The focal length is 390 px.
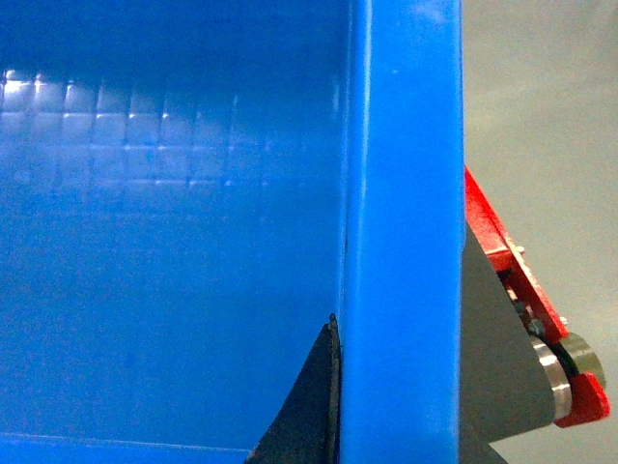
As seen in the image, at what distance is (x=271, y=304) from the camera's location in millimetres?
206

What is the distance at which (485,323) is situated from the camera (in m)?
0.380

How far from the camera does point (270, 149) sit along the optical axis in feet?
0.748

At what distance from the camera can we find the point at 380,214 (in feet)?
0.205

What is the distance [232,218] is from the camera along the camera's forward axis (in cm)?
21.4

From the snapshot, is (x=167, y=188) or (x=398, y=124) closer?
(x=398, y=124)

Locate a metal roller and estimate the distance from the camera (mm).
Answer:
(560, 367), 378 mm

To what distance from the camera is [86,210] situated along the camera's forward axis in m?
0.228

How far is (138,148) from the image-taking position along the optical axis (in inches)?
9.30

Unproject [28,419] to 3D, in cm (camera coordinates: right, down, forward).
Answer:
(-17.2, 10.7, 23.1)

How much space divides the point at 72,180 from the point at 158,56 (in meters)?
0.093

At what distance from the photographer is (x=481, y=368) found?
1.190 feet

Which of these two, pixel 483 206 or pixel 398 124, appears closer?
pixel 398 124

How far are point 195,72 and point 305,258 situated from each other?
132mm

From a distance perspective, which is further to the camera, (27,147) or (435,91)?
(27,147)

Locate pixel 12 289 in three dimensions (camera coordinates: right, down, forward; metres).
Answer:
(-0.190, 0.031, 0.240)

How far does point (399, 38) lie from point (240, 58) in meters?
0.194

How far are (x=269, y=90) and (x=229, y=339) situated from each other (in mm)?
143
